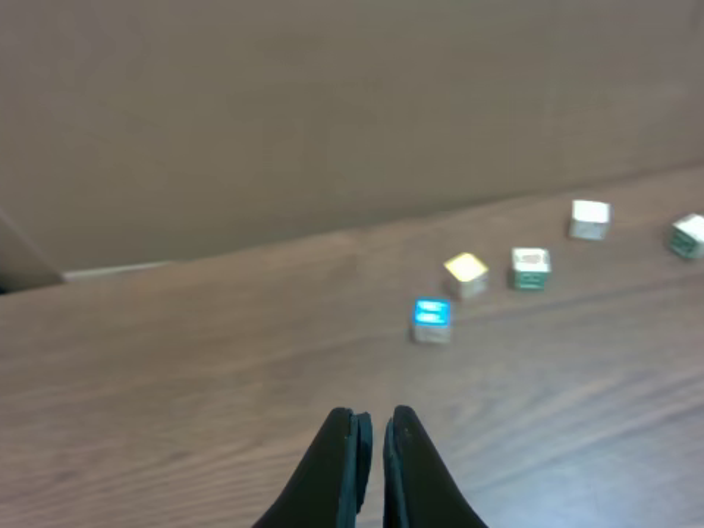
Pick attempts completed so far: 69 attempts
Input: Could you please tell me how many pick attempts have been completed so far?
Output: So far, 69 pick attempts have been completed.
Input: what is distance of the surface at (235, 392) to the camera
(in cm) Round it. Return JSON.
Output: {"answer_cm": 47}
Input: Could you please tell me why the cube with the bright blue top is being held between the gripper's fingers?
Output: The cube with the blue top isn't being held; it's resting on the wood-look surface beyond the fingers.
Input: Based on this photo, what's the distance between the surface at (225, 88) and the point at (329, 118) in cm? Round it. Return JSON.
Output: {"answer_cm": 11}
Input: Can you tell how far the point at (329, 118) is from the camera in cm? Round it. Return JSON.
Output: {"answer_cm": 51}
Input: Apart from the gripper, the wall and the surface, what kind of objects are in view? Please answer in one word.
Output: Cubes
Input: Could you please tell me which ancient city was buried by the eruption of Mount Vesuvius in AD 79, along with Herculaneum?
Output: Pompeii
Input: Find the depth of the surface at (594, 382). (in cm) Round it. Return JSON.
Output: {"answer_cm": 41}
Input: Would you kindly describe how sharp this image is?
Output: Rather soft and blurry
